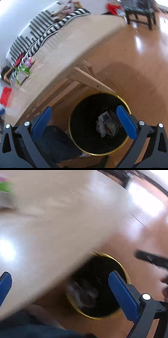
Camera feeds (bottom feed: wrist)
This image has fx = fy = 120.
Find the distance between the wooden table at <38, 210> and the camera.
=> Roughly 235 mm
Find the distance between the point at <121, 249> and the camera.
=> Roughly 876 mm
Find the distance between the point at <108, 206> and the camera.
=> Roughly 316 mm
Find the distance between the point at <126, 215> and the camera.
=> Roughly 321 mm
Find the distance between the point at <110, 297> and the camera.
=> Roughly 502 mm
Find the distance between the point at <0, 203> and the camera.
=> Roughly 205 mm
